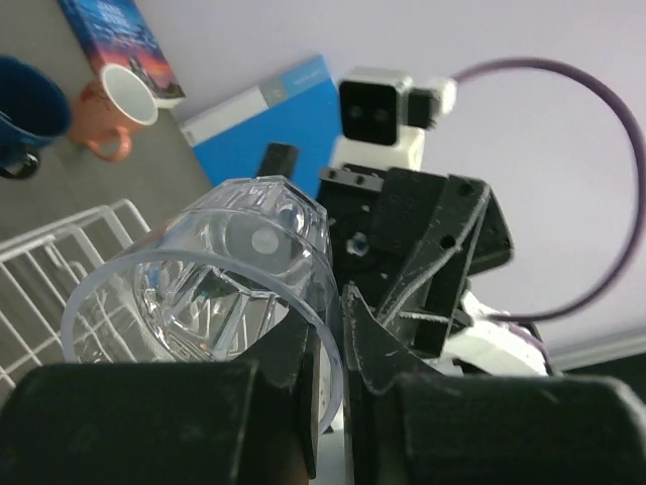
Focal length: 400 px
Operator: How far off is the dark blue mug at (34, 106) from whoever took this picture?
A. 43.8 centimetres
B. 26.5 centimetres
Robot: A.
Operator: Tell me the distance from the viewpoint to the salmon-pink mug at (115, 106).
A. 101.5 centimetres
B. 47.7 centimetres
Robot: B.
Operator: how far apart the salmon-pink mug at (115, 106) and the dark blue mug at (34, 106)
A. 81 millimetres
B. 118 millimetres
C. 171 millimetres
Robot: A.
